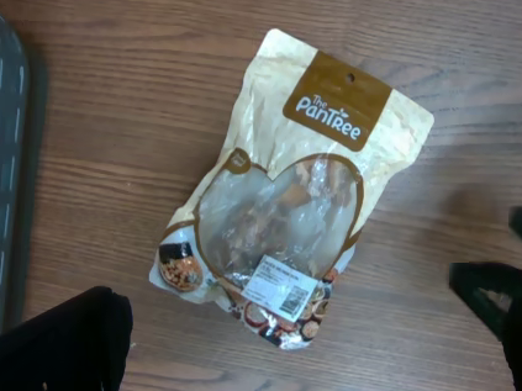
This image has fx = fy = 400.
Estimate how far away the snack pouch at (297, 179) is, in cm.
31.8
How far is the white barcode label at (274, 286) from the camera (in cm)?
31.9
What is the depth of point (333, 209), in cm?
31.8
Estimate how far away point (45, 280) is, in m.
0.35
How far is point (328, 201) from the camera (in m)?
0.32
